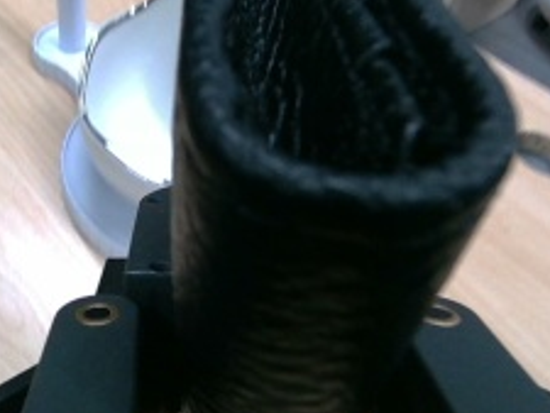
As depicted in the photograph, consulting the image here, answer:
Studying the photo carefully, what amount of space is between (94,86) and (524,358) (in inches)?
10.79

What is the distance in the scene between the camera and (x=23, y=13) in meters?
0.41

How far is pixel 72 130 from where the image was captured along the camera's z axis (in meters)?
0.32

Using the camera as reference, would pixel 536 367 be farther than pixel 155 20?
Yes

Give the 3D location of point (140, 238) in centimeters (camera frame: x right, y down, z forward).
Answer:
(-2.5, 0.6, 9.5)

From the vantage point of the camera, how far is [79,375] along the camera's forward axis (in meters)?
0.06

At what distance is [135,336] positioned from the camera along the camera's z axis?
0.227 ft

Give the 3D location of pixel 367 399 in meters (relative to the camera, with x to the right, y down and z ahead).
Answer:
(0.011, 0.024, 0.068)

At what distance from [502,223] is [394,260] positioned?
0.36 metres

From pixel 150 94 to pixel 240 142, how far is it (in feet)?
0.86

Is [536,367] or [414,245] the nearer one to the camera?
[414,245]

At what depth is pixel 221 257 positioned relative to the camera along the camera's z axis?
0.05 metres

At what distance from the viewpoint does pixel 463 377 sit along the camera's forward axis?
6.6cm

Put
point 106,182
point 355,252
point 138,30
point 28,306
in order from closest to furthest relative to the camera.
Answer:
point 355,252 < point 28,306 < point 138,30 < point 106,182

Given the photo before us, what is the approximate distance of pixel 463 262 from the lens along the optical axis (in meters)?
0.35

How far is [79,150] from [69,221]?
47 mm

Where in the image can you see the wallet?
[323, 147]

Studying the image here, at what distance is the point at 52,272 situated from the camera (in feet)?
0.88
